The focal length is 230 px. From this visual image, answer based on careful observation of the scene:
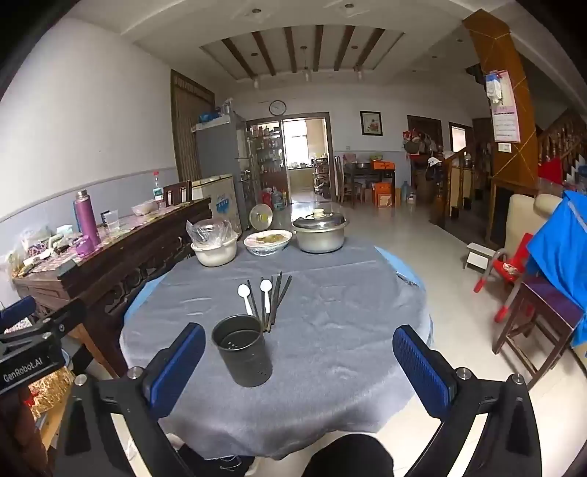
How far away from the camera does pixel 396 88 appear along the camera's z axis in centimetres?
364.8

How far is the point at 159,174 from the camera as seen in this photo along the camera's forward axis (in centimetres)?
204.1

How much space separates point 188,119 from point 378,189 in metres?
3.621

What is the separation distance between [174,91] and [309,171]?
11.545ft

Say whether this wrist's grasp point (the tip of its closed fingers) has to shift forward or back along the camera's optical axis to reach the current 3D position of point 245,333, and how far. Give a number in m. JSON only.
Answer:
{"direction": "forward", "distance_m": 0.206}

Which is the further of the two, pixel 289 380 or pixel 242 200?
pixel 242 200

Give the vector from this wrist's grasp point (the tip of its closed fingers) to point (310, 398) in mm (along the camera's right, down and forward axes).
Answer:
(18, 175, 166)

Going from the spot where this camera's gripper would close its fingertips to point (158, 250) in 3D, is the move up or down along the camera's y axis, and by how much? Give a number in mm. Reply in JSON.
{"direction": "up", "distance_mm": 69}

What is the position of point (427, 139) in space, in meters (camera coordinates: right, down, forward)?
(3.057, -2.799, 4.127)

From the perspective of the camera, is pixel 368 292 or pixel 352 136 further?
pixel 352 136

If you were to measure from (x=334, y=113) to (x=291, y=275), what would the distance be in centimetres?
474.9

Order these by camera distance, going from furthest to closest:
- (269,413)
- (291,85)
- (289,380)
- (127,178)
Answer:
(291,85), (127,178), (289,380), (269,413)

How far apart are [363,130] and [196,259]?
4.752 meters

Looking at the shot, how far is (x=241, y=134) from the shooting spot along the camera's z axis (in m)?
3.070

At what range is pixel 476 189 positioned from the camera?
2532 millimetres

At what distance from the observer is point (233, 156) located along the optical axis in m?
2.884

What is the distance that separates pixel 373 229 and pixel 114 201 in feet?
9.833

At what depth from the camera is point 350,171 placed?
4.156m

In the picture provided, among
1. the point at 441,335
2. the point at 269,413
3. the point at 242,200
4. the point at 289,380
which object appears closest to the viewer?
the point at 269,413

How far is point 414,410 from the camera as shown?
689mm

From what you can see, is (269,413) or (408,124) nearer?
(269,413)

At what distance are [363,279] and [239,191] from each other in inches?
110.65

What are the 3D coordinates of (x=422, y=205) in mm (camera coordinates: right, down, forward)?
(2613, -1110, 4107)

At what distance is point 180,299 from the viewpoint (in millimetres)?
582

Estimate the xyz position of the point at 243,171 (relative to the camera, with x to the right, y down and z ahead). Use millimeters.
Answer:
(-817, -1321, 3172)

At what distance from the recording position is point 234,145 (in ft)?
9.231

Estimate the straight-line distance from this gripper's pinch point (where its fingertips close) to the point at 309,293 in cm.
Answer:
44.2
